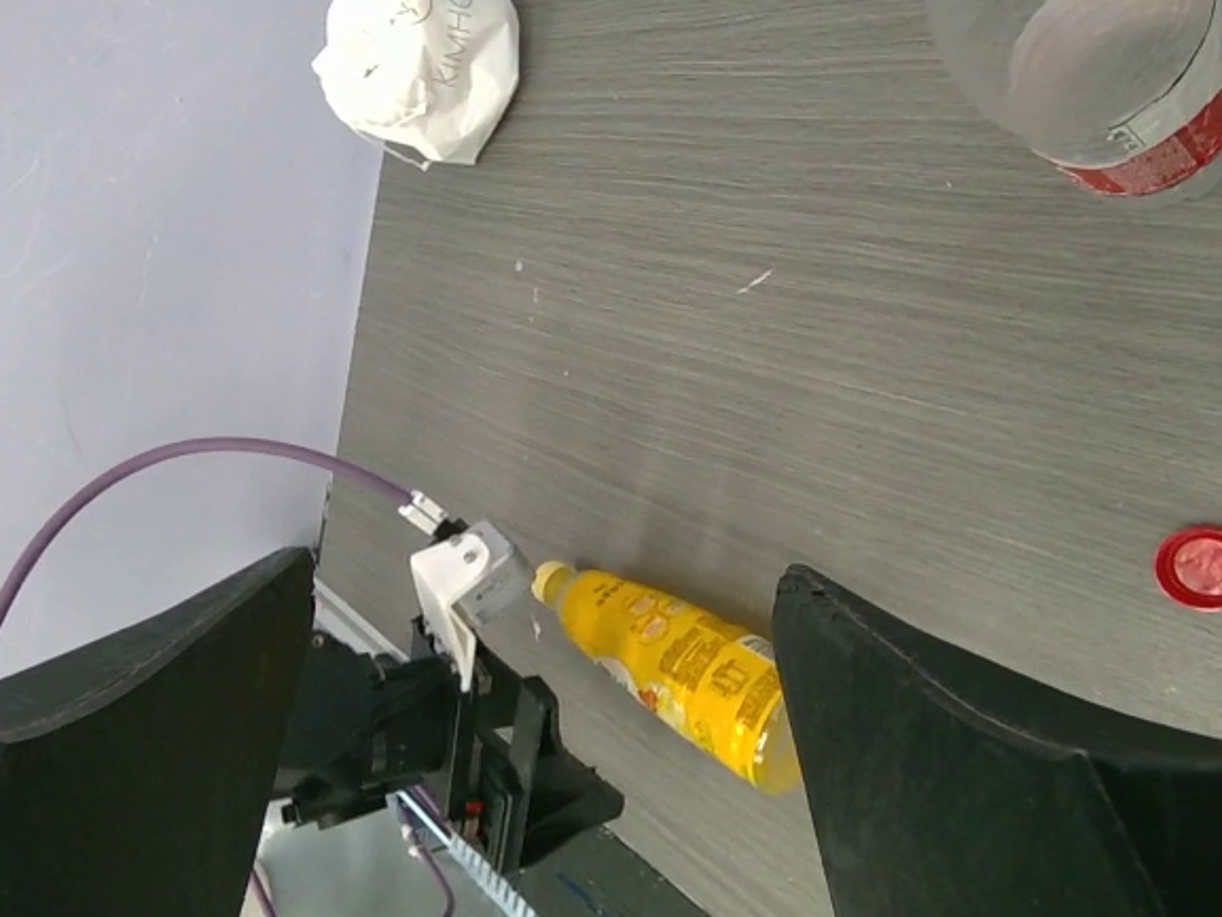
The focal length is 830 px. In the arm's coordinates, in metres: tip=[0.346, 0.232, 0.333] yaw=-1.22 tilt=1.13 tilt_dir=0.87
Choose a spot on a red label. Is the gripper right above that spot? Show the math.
Red label: pixel (1170, 164)
Where the gripper would land: (1060, 533)
Error right in the image ≈ 0.054 m
Error up in the image ≈ 0.130 m
Image right, in the arm's axes = (cos(yaw), sin(yaw)) = (cos(-1.22), sin(-1.22)) = (0.344, -0.939)
Image up, in the arm's axes = (-sin(yaw), cos(yaw)) = (0.939, 0.344)
Move = error right × image right + error up × image up = 0.054 × (0.344, -0.939) + 0.130 × (0.939, 0.344) = (0.141, -0.006) m
Target = tip + move = (0.346, 0.232) + (0.141, -0.006) = (0.487, 0.226) m
Distance to move = √(0.141² + (-0.006)²) = 0.141 m
Lined up (within 0.02 m)? 0.141 ≥ 0.02, so no
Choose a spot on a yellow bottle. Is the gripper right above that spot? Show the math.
Yellow bottle: pixel (693, 668)
Where the gripper would land: (1060, 533)
Error right in the image ≈ -0.150 m
Error up in the image ≈ -0.073 m
Image right, in the arm's axes = (cos(yaw), sin(yaw)) = (cos(-1.22), sin(-1.22)) = (0.344, -0.939)
Image up, in the arm's axes = (-sin(yaw), cos(yaw)) = (0.939, 0.344)
Move = error right × image right + error up × image up = -0.150 × (0.344, -0.939) + (-0.073) × (0.939, 0.344) = (-0.120, 0.116) m
Target = tip + move = (0.346, 0.232) + (-0.120, 0.116) = (0.226, 0.348) m
Distance to move = √((-0.120)² + 0.116²) = 0.167 m
Lined up (within 0.02 m)? 0.167 ≥ 0.02, so no
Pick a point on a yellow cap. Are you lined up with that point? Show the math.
Yellow cap: pixel (553, 572)
Where the gripper would land: (1060, 533)
Error right in the image ≈ -0.297 m
Error up in the image ≈ -0.036 m
Image right, in the arm's axes = (cos(yaw), sin(yaw)) = (cos(-1.22), sin(-1.22)) = (0.344, -0.939)
Image up, in the arm's axes = (-sin(yaw), cos(yaw)) = (0.939, 0.344)
Move = error right × image right + error up × image up = -0.297 × (0.344, -0.939) + (-0.036) × (0.939, 0.344) = (-0.136, 0.266) m
Target = tip + move = (0.346, 0.232) + (-0.136, 0.266) = (0.210, 0.498) m
Distance to move = √((-0.136)² + 0.266²) = 0.299 m
Lined up (within 0.02 m)? 0.299 ≥ 0.02, so no
